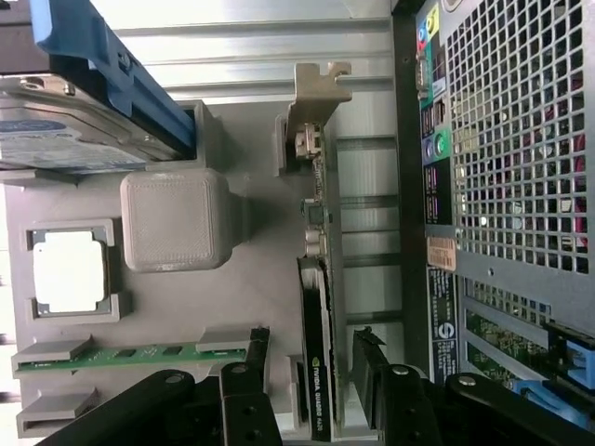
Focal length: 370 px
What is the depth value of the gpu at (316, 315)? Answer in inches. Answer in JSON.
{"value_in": 6.7}
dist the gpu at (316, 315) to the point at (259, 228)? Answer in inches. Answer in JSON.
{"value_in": 3.6}
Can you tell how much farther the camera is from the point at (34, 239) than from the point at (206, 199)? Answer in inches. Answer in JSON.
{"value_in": 5.0}
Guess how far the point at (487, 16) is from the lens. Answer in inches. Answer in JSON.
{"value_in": 6.1}
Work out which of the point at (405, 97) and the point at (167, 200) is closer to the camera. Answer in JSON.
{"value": "point at (167, 200)"}
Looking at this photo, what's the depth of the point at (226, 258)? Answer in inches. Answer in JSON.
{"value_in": 4.3}
